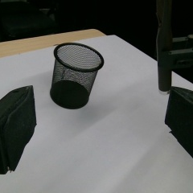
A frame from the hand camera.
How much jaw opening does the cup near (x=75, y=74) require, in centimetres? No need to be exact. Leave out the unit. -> 7
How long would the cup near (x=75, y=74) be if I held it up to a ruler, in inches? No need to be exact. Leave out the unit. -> 5
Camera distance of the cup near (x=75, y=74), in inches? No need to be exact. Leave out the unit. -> 11
